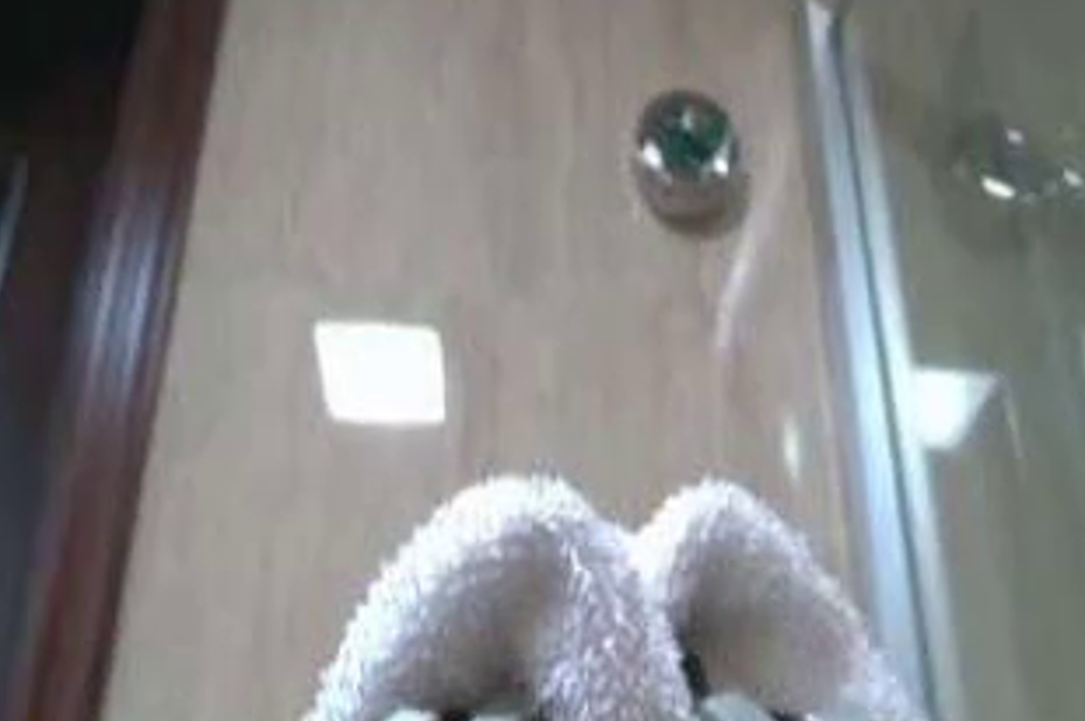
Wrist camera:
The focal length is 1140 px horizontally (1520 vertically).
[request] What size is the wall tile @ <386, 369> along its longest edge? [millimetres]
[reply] Approximately 96 mm.
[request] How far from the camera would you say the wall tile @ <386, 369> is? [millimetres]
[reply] Approximately 848 mm.
